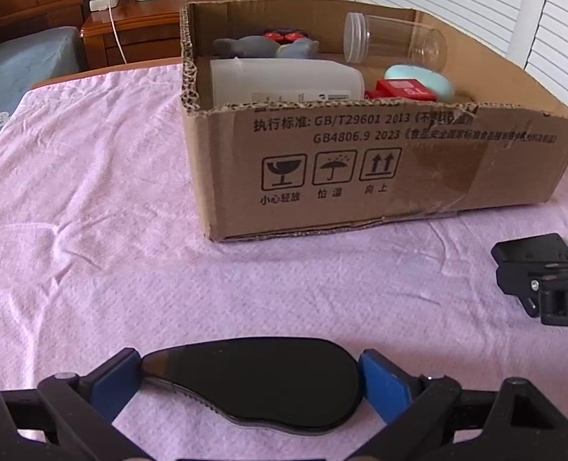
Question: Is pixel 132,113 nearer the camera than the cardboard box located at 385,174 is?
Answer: No

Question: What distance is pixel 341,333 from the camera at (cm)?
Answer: 16.5 cm

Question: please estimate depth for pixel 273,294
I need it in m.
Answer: 0.176 m

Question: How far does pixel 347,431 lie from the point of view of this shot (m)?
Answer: 0.130 m

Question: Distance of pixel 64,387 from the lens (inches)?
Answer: 3.2 in

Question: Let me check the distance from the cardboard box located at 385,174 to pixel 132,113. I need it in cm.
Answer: 20.7 cm

